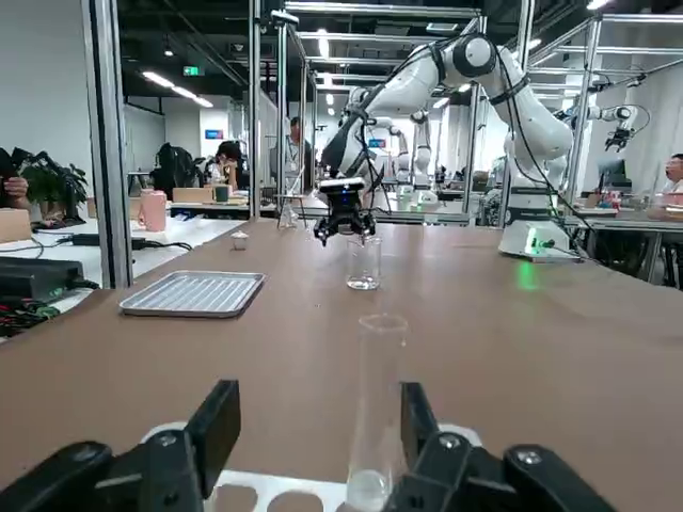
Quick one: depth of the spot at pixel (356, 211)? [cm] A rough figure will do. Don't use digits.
ninety centimetres

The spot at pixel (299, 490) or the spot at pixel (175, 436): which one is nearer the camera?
the spot at pixel (175, 436)

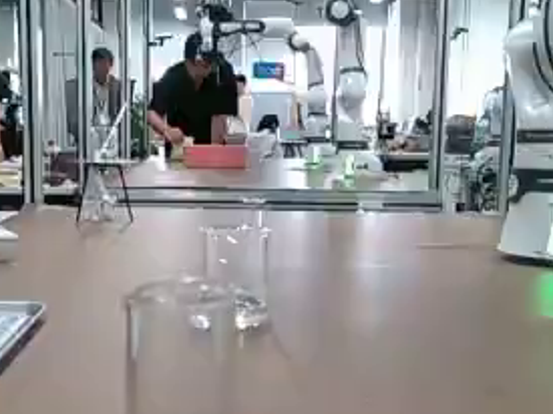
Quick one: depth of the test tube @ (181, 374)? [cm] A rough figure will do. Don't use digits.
thirteen centimetres

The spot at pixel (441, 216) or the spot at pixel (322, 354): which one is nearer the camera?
the spot at pixel (322, 354)

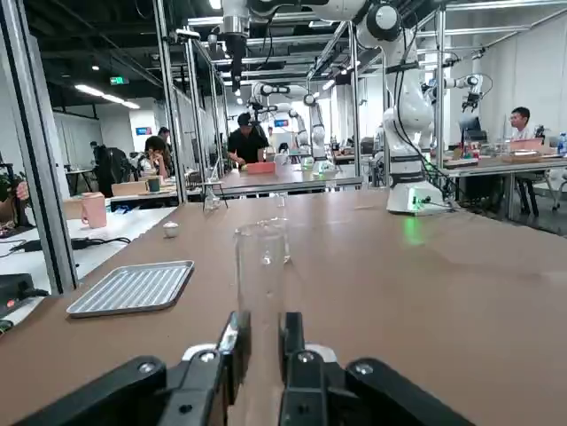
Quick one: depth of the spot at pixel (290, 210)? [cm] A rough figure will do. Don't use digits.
one hundred forty-seven centimetres

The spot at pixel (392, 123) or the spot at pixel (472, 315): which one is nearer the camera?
the spot at pixel (472, 315)

